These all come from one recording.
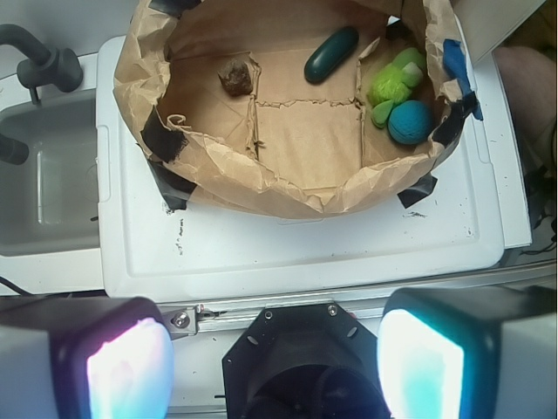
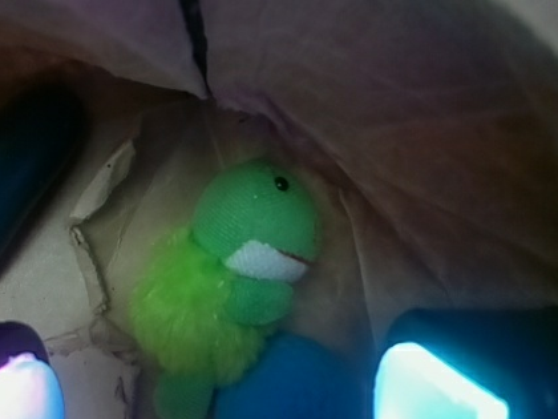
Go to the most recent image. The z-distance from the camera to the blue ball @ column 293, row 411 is 11.3 cm.
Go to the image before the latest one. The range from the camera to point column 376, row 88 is 26.8 cm.
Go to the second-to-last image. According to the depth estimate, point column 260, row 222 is 28.2 cm from the camera.
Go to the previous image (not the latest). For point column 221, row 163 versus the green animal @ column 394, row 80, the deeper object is the green animal @ column 394, row 80.
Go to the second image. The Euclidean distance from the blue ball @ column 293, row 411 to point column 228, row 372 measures 1.9 cm.
